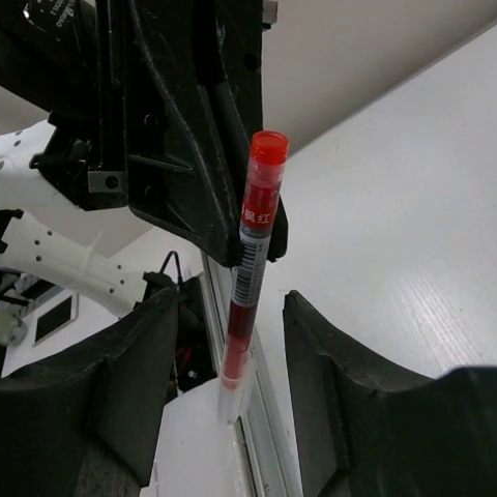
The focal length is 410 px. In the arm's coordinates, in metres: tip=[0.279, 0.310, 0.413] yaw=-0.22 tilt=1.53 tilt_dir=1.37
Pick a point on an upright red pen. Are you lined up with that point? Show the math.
Upright red pen: at (252, 238)
Spot straight below the gripper: (437, 462)
Gap right in the picture ≈ 0.026 m, after correcting for the viewing angle (in raw pixels, the point is left of the landing spot)
Gap up in the picture ≈ -0.002 m
Picture right, in the arm's axes = (cos(yaw), sin(yaw)) = (cos(-0.22), sin(-0.22)) = (0.976, -0.218)
Picture up, in the arm's axes = (-sin(yaw), cos(yaw)) = (0.218, 0.976)
Move = gap right × picture right + gap up × picture up = 0.026 × (0.976, -0.218) + (-0.002) × (0.218, 0.976) = (0.025, -0.008) m
New position = tip + move = (0.279, 0.310) + (0.025, -0.008) = (0.304, 0.302) m
Distance to move = √(0.025² + (-0.008)²) = 0.026 m
Lined up (within 0.02 m)? 0.026 ≥ 0.02, so no
